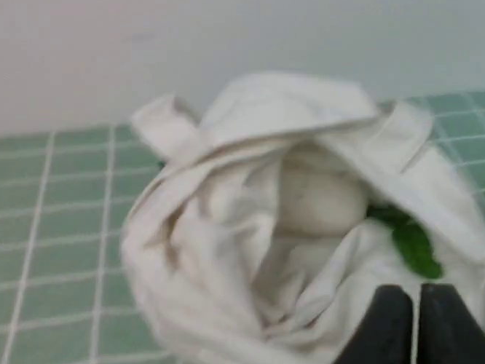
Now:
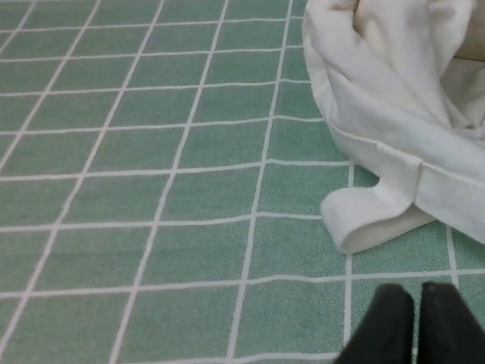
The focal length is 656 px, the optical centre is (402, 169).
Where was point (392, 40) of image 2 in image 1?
[205, 267]
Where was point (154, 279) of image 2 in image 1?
out of view
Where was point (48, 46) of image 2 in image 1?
out of view
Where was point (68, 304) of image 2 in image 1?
out of view
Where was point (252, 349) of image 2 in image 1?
out of view
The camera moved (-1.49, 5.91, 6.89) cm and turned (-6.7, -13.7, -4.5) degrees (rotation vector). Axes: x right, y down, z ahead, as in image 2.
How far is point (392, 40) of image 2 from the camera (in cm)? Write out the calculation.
Match in image 1: (205, 267)
Lens distortion: small
Corrected for the turn = (205, 267) rotated by (6.7, 13.7, 4.5) degrees = (365, 178)
Disparity in y = 178 - 40 = 138 px
Pixels from centre = 178 - 169 = 9 px
Depth = (focal length * move down - pixels from centre * move ahead) / disparity = (656 * 5.91 - 9 * 6.89) / 138 = (3876.96 - 62.01) / 138 = 3814.95 / 138 = 27.6 cm
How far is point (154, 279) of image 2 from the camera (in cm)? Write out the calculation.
Match in image 1: out of view, so can't triangulate
Depth ≈ 30.0 cm
